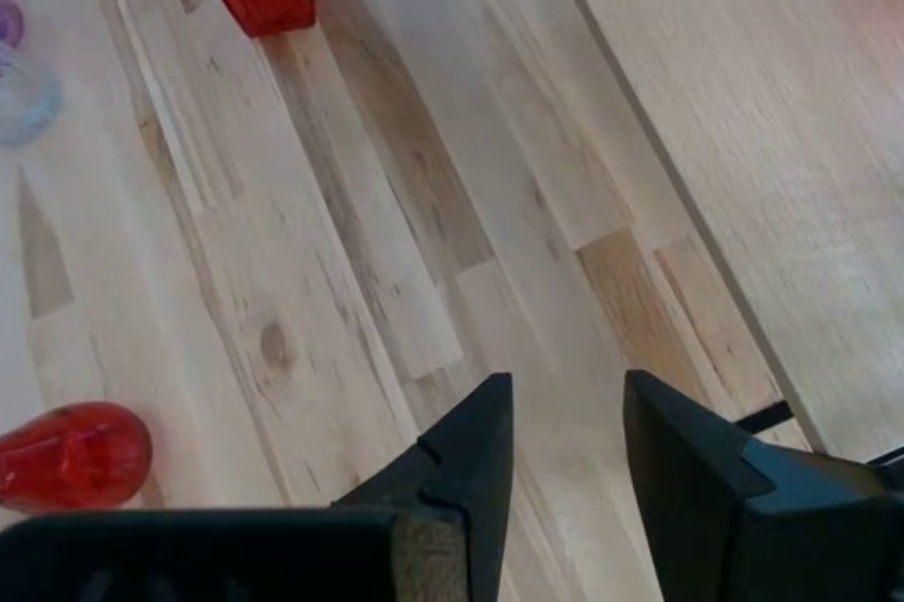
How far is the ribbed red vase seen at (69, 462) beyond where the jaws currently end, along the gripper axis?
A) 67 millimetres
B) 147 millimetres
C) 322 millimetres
B
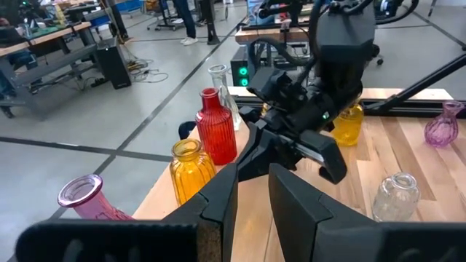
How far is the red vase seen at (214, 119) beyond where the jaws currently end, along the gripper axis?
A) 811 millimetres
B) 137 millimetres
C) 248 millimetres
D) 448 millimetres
C
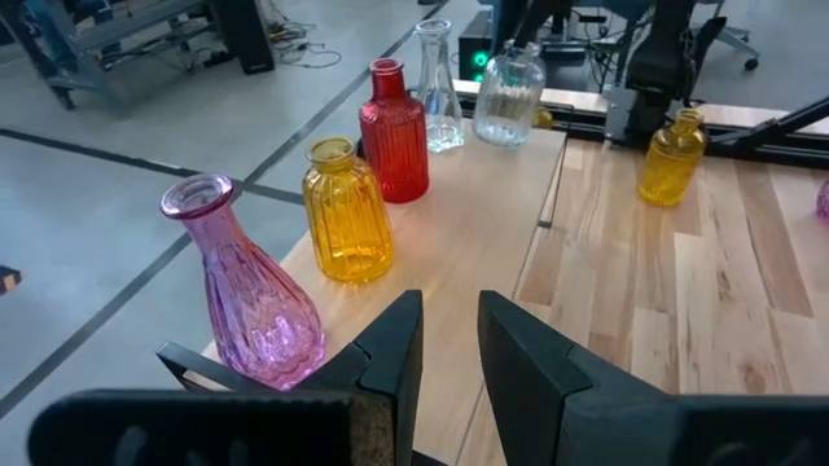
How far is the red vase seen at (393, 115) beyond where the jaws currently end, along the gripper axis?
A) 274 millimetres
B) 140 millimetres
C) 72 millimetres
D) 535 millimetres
A
